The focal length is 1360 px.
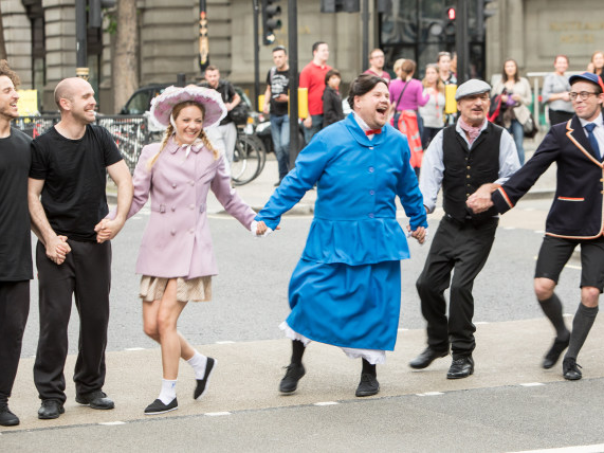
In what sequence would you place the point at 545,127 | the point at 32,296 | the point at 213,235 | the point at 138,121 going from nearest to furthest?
the point at 32,296 → the point at 213,235 → the point at 138,121 → the point at 545,127

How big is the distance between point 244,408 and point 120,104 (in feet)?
84.1

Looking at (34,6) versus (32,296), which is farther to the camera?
(34,6)

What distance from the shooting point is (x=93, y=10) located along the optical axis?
16.8m

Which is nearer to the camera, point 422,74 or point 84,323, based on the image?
point 84,323

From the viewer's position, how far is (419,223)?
714 cm

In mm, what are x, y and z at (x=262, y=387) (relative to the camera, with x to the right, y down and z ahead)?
(-202, 832, 6997)

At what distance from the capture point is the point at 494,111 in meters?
18.4

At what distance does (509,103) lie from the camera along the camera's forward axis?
1871 centimetres

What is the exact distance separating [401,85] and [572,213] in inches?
445

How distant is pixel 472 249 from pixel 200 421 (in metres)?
1.89

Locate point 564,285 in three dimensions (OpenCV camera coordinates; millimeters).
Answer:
(2038, 456, 10476)

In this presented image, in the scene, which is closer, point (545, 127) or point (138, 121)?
point (138, 121)

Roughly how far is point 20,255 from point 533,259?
6.60 meters

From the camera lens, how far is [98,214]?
6.48 metres

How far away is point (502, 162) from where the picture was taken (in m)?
7.35

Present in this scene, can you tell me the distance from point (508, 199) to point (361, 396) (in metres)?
1.33

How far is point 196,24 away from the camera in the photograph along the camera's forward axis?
39.0 m

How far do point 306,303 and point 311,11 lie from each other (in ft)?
104

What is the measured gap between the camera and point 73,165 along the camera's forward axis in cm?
639

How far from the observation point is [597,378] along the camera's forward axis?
706 cm

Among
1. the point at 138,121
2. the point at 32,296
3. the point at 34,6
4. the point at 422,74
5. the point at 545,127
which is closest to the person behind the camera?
the point at 32,296

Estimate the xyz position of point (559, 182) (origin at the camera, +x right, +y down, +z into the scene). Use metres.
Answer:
(1.38, -0.24, 7.24)
